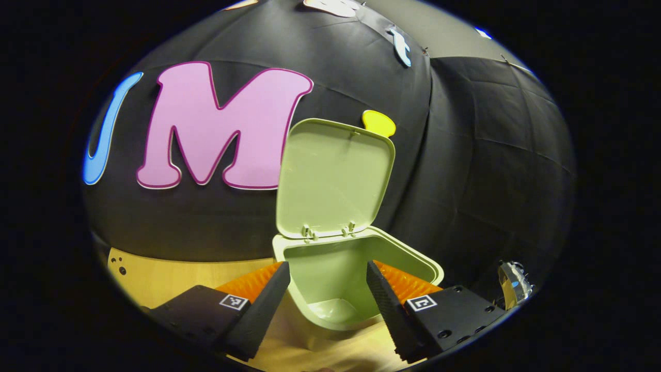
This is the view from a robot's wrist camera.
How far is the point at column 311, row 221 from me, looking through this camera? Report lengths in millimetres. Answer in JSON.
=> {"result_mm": 266}
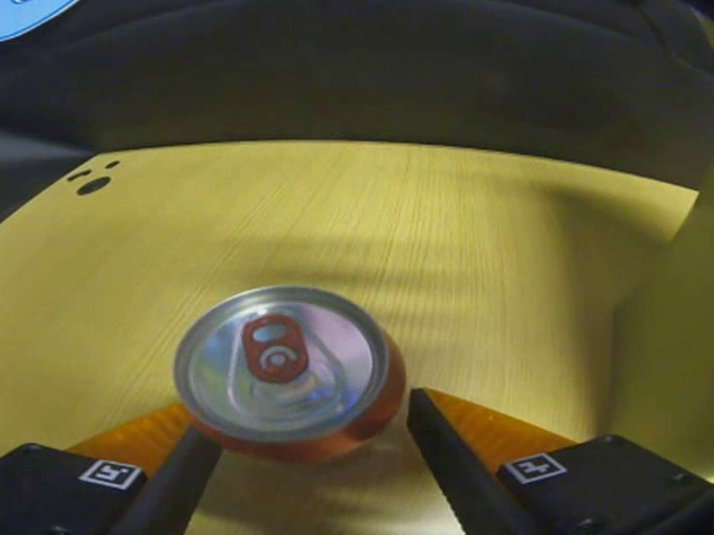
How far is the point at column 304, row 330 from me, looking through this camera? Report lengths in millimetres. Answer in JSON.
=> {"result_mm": 83}
